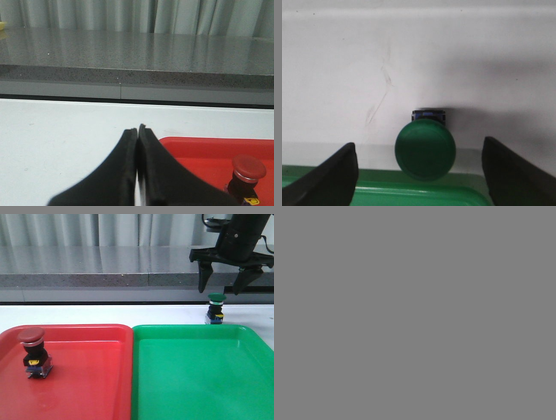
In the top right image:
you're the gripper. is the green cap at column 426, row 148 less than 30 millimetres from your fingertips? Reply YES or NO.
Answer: YES
